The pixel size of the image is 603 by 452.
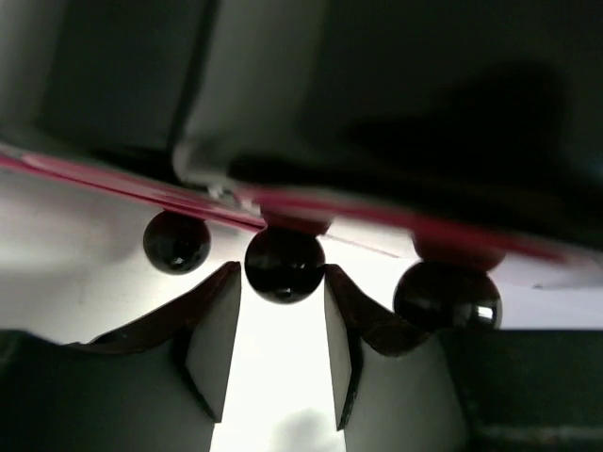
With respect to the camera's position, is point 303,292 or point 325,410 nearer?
point 303,292

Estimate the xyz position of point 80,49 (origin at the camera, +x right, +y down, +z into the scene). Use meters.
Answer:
(-0.032, -0.027, 0.055)

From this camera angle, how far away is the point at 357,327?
8.2 centimetres

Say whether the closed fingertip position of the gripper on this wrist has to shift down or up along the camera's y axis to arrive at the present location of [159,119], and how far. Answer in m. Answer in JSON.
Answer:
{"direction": "up", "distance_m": 0.034}

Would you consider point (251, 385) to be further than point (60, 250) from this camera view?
Yes

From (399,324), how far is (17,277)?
5.98 inches

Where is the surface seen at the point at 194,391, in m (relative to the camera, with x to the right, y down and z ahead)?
(-0.022, 0.036, 0.082)

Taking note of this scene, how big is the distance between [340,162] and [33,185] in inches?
5.96

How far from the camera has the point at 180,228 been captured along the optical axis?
170 millimetres

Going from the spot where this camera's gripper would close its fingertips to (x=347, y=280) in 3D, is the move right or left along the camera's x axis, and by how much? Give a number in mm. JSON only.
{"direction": "right", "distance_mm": 22}

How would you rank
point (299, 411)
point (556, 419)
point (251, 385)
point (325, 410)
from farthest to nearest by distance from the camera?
point (325, 410)
point (299, 411)
point (251, 385)
point (556, 419)

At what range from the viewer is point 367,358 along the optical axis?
0.175 ft

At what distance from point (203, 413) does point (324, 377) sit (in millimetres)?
378

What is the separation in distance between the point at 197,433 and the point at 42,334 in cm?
11.6

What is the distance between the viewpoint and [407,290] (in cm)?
10.8

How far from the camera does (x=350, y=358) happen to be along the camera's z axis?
0.071 meters

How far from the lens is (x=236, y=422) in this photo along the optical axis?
30.0 centimetres

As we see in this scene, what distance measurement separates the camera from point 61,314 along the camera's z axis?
16.7 cm

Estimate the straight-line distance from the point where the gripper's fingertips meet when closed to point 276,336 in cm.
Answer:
19.7

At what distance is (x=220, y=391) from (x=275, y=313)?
21.6 cm

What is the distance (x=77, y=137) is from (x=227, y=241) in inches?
7.82

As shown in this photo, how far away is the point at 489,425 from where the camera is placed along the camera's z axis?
0.030m

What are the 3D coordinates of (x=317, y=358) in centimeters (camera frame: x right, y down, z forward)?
(2.5, 14.4, 41.2)

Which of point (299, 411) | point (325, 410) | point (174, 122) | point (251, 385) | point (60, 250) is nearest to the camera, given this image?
point (174, 122)

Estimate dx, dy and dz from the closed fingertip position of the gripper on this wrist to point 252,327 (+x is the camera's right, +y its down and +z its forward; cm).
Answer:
(-2.9, 6.1, 14.6)

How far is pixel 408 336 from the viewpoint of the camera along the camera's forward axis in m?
0.075

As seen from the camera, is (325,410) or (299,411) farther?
(325,410)
